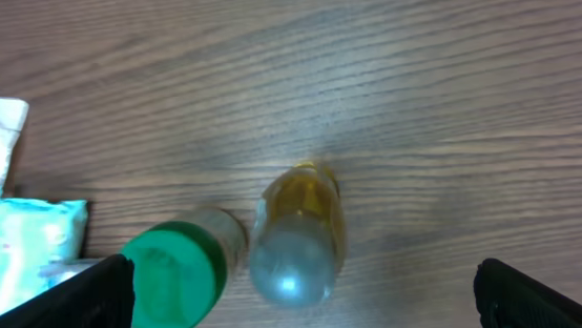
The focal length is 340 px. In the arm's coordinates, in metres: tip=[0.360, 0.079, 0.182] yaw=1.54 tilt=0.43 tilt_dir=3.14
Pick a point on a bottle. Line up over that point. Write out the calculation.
Bottle: pixel (297, 255)
Spot straight below the gripper: (314, 246)
Gap right in the picture ≈ -0.006 m
Gap up in the picture ≈ -0.003 m
Picture right, in the arm's axes = (cos(yaw), sin(yaw)) = (cos(1.54), sin(1.54)) = (0.031, 1.000)
Picture up, in the arm's axes = (-sin(yaw), cos(yaw)) = (-1.000, 0.031)
Move = gap right · picture right + gap up · picture up = -0.006 · (0.031, 1.000) + (-0.003) · (-1.000, 0.031) = (0.003, -0.006) m
Target = tip + move = (0.360, 0.079) + (0.003, -0.006) = (0.363, 0.073) m
Length of the move = √(0.003² + (-0.006)²) = 0.007 m
Lined up to begin with (within 0.02 m)? 0.007 < 0.02, so yes
